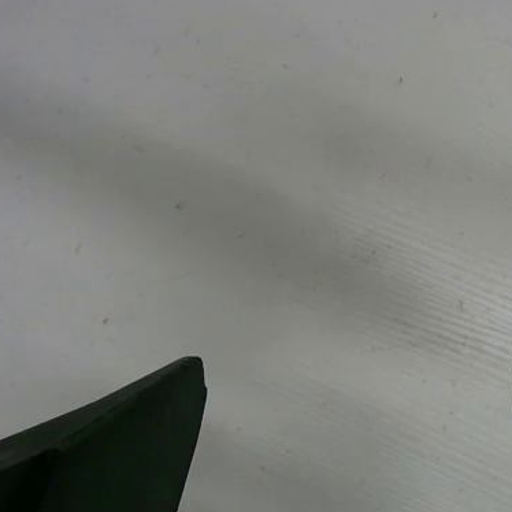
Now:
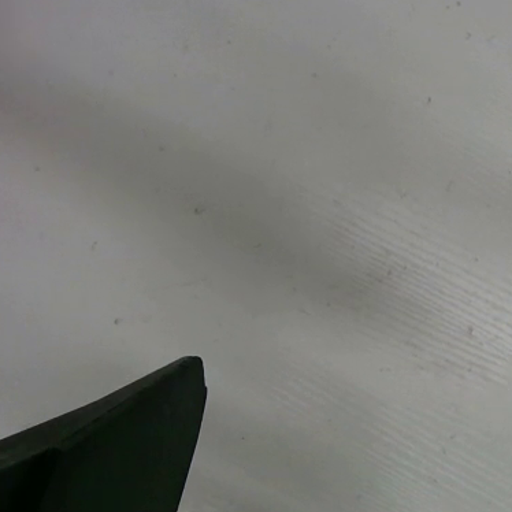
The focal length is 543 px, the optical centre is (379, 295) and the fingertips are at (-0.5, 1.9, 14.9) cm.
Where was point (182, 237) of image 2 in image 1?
[164, 234]
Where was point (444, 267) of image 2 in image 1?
[429, 243]
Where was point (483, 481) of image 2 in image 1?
[486, 455]
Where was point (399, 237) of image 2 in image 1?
[381, 217]
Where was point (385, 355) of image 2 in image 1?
[376, 335]
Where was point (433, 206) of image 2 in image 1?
[413, 183]
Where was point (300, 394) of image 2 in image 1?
[293, 381]
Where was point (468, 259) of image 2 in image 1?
[453, 234]
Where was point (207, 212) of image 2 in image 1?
[188, 207]
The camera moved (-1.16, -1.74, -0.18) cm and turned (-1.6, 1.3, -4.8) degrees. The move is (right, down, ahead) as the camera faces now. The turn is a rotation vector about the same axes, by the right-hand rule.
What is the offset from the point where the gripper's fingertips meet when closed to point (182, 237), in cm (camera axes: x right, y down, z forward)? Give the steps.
Match in image 1: (164, 234)
Lens distortion: small
With the camera's turn undone = (164, 234) rotated by (1.6, -1.3, 4.8) degrees = (155, 199)
Parallax in y = 199 - 237 = -38 px
Pixels from centre = 199 - 295 = -96 px
Depth = (focal length * move down - pixels from centre * move ahead) / parallax = (543 * (-1.74) - (-96) * (-0.18)) / (-38) = (-944.82 - 17.28) / (-38) = -962.1 / (-38) = 25.3 cm
Right of the camera = (x - centre x) * depth / focal length = (182 - 379) * 25.3 / 543 = -9.2 cm
Down from the camera = (y - centre y) * depth / focal length = (237 - 295) * 25.3 / 543 = -2.7 cm
Offset = (right, down, depth) - fingertips = (-9.2, -2.7, 25.3) - (-0.5, 1.9, 14.9) = (-8.7, -4.6, 10.4) cm
Between the fingers? no
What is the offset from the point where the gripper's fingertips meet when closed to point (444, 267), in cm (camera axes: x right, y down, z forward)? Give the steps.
Match in image 1: (429, 243)
Lens distortion: small
With the camera's turn undone = (429, 243) rotated by (1.6, -1.3, 4.8) degrees = (422, 232)
Parallax in y = 232 - 267 = -35 px
Pixels from centre = 232 - 295 = -63 px
Depth = (focal length * move down - pixels from centre * move ahead) / parallax = (543 * (-1.74) - (-63) * (-0.18)) / (-35) = (-944.82 - 11.34) / (-35) = -956.16 / (-35) = 27.3 cm
Right of the camera = (x - centre x) * depth / focal length = (444 - 379) * 27.3 / 543 = 3.3 cm
Down from the camera = (y - centre y) * depth / focal length = (267 - 295) * 27.3 / 543 = -1.4 cm
Offset = (right, down, depth) - fingertips = (3.3, -1.4, 27.3) - (-0.5, 1.9, 14.9) = (3.8, -3.3, 12.4) cm
Between the fingers? no
